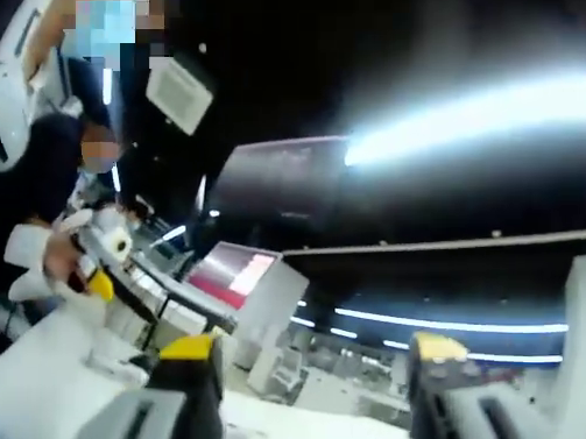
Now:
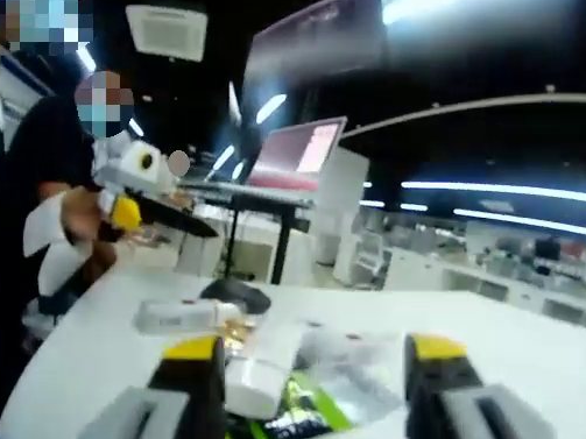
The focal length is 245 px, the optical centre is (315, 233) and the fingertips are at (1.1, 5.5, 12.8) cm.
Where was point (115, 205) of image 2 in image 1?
[95, 275]
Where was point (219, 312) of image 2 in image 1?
[141, 378]
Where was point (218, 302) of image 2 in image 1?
[141, 370]
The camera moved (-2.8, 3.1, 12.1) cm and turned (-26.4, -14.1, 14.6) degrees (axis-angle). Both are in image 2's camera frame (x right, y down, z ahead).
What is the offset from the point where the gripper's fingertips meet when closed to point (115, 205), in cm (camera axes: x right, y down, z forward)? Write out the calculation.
In image 1: (95, 275)
Lens distortion: too large to triangulate
Estimated depth ≈ 18.9 cm
Right of the camera ≈ -20.6 cm
Down from the camera ≈ -2.8 cm
Offset = (right, down, depth) − fingertips = (-20.6, -2.8, 18.9) − (1.1, 5.5, 12.8) = (-21.7, -8.3, 6.1) cm
Is that point where the fingertips would close? no
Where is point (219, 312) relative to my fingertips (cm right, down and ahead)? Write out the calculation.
In image 1: (141, 378)
Lens distortion: too large to triangulate
Estimated depth ≈ 24.2 cm
Right of the camera ≈ -10.5 cm
Down from the camera ≈ 8.7 cm
Offset = (right, down, depth) − fingertips = (-10.5, 8.7, 24.2) − (1.1, 5.5, 12.8) = (-11.6, 3.2, 11.4) cm
Is that point where the fingertips would close? no
